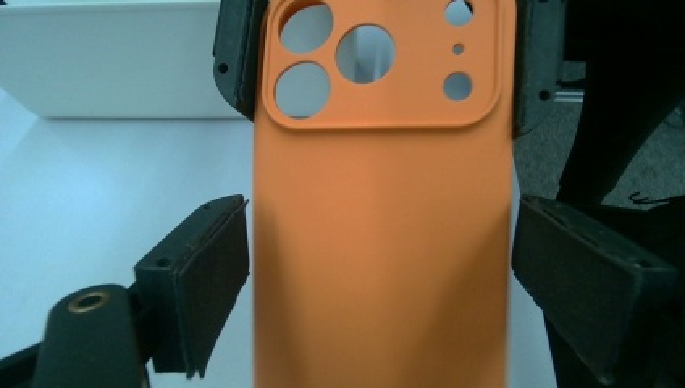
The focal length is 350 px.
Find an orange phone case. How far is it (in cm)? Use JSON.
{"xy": [383, 173], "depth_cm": 9.0}
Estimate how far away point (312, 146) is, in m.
0.092
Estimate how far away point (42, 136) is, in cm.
27.6
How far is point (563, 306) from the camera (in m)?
0.072
